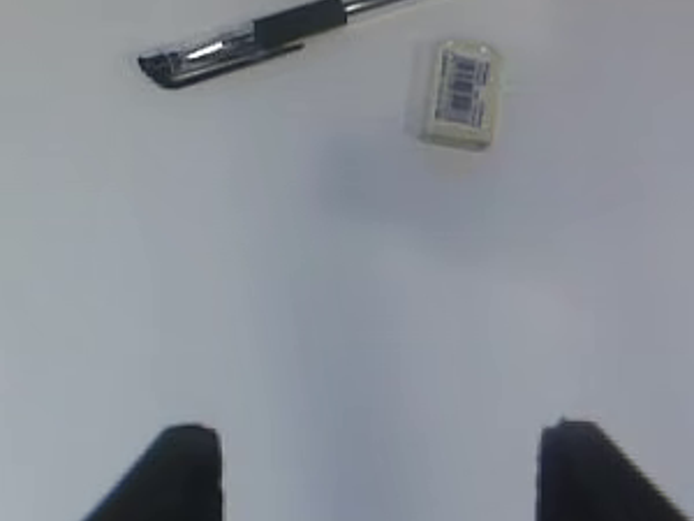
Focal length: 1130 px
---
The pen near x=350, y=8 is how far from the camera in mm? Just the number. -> 371
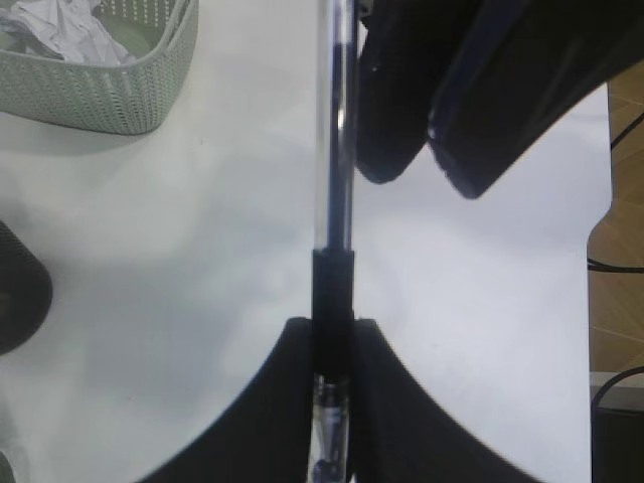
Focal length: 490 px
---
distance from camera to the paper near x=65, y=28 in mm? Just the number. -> 374
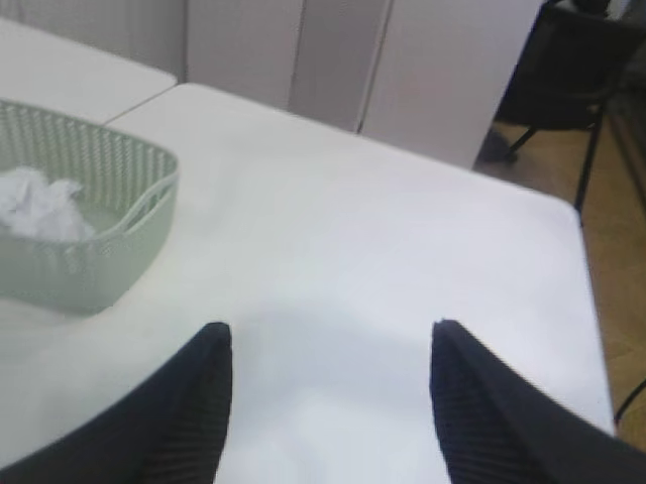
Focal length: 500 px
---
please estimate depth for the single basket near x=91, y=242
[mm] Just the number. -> 332
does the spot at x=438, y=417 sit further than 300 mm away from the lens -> No.
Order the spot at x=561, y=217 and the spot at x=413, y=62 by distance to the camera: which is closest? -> spot at x=561, y=217
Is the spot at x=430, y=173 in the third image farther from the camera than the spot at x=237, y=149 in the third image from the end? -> Yes.
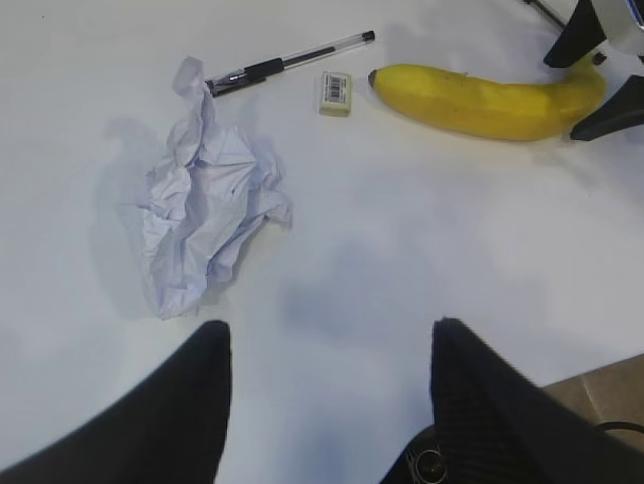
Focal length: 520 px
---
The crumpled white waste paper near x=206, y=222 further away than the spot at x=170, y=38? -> No.
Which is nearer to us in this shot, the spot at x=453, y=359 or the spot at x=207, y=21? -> spot at x=453, y=359
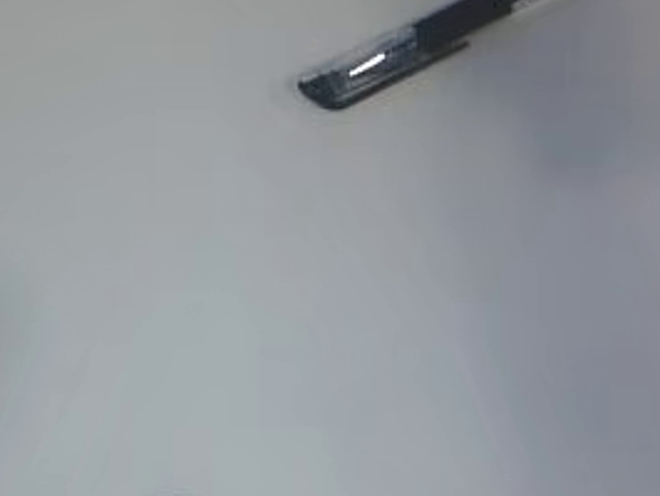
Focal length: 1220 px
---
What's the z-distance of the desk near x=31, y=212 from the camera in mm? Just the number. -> 365
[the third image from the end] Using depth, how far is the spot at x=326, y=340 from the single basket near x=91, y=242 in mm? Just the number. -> 197
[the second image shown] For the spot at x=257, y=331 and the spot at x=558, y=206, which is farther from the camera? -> spot at x=558, y=206
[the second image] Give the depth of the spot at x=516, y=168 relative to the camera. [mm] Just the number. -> 456
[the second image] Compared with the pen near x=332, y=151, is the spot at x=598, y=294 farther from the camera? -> Yes.
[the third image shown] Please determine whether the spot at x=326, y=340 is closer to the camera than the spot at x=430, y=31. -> Yes.
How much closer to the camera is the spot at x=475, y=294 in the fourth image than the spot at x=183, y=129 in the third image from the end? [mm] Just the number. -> 289
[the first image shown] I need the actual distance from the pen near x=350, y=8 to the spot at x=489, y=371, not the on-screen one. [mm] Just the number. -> 127
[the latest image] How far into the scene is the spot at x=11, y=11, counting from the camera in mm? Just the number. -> 376
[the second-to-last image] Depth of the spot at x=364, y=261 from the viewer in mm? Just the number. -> 357
